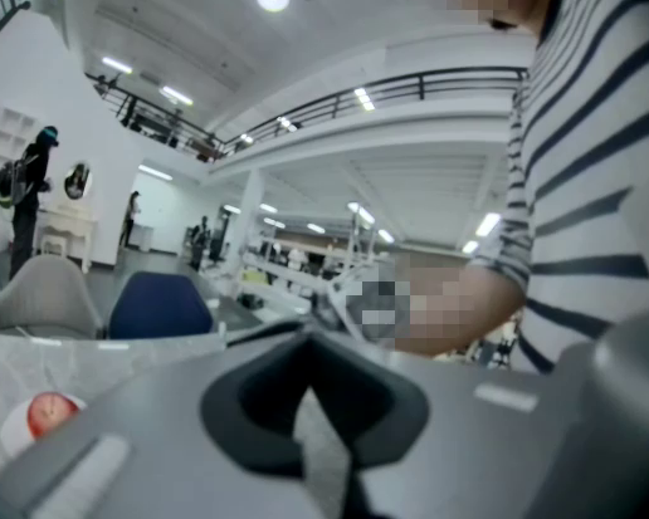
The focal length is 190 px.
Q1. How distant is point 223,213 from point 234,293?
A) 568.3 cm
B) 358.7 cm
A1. B)

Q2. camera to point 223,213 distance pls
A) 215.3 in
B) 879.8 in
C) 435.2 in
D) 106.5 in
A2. A)

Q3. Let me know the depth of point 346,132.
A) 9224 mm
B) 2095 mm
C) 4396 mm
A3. B)

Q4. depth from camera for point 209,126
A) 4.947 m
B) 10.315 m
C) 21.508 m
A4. A)

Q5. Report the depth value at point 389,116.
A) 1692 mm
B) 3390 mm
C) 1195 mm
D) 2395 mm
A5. A)

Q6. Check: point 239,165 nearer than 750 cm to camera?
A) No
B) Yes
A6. B)

